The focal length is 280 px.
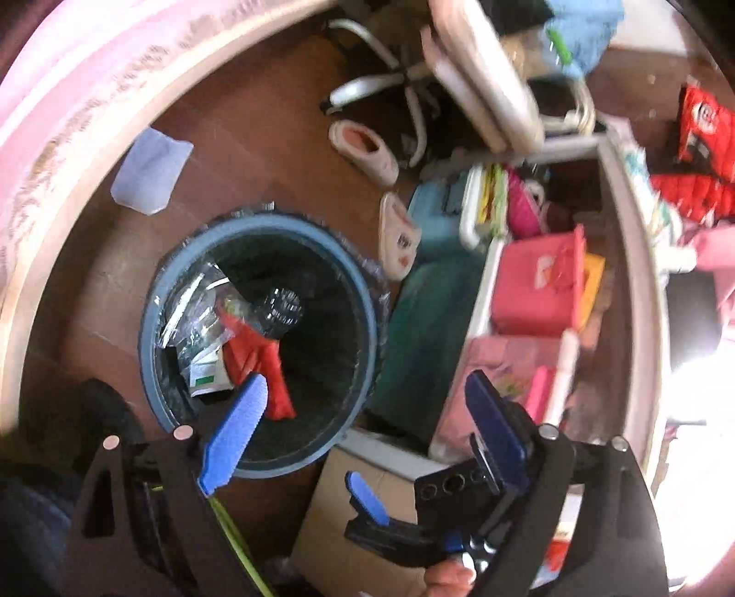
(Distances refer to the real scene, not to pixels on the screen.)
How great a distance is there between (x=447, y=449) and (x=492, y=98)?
72.2 cm

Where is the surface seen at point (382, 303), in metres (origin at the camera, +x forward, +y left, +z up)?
(0.354, -0.021, -0.005)

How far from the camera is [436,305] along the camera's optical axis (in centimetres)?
73.3

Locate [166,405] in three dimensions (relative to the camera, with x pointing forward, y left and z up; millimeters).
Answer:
(182, 167, -90)

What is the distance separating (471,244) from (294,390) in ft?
1.850

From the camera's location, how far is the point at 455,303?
2.243 ft

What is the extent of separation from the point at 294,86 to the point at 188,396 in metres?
0.742

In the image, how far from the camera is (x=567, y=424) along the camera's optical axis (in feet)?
1.303

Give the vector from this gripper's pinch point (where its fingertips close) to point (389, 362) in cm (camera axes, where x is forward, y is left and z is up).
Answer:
(62.3, -6.5, -13.7)

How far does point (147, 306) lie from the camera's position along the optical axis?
17.1 centimetres

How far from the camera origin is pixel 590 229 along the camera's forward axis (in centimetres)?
77.3

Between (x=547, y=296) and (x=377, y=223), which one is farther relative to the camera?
(x=377, y=223)

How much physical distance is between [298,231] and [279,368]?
0.539 ft

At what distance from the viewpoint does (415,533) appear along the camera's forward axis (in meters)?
0.190

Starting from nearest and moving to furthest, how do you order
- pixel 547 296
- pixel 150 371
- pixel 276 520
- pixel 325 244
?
pixel 150 371, pixel 325 244, pixel 547 296, pixel 276 520

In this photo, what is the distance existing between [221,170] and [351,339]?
43.1 centimetres

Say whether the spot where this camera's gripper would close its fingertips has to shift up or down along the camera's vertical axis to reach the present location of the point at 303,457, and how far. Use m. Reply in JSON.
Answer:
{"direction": "down", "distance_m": 0.146}

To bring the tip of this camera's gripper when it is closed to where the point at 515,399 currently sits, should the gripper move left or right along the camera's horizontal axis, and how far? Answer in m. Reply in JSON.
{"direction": "right", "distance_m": 0.250}

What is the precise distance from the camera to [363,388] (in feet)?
1.142

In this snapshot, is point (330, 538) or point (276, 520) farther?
point (276, 520)

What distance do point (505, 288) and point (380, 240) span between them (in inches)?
15.07

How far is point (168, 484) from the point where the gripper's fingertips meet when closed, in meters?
0.098

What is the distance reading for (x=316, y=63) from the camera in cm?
60.8

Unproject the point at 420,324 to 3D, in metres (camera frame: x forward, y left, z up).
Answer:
(0.738, -0.146, -0.068)

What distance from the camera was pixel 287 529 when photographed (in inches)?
22.88

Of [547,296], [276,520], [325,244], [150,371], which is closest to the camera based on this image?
[150,371]

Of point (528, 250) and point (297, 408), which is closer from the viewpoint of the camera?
point (297, 408)
